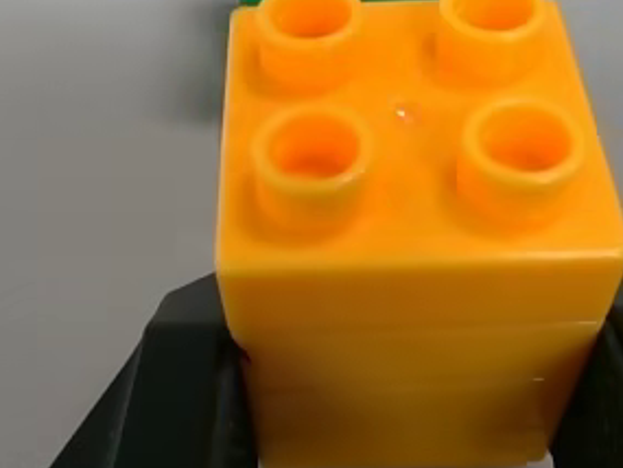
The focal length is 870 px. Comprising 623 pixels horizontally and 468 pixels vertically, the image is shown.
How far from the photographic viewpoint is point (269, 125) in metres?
0.074

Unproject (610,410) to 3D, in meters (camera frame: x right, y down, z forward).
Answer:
(0.026, 0.015, 0.073)

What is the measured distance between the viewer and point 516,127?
0.074 metres

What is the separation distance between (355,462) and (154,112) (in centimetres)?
7.7

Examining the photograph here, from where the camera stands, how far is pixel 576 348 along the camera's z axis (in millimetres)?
76

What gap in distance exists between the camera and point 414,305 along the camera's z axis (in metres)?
0.073

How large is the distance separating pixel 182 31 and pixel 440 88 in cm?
8.4

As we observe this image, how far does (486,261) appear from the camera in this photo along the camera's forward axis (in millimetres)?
69

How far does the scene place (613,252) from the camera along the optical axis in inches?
2.70

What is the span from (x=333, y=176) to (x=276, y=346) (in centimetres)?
1.6

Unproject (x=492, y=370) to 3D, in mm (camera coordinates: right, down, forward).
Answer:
(17, 13, 79)

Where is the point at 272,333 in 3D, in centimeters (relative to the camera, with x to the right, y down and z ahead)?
(-0.3, 0.9, 7.5)

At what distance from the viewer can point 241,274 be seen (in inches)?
2.76

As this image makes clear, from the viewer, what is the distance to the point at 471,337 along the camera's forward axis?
0.076m

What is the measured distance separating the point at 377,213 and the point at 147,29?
0.096 meters

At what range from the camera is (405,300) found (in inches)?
2.85
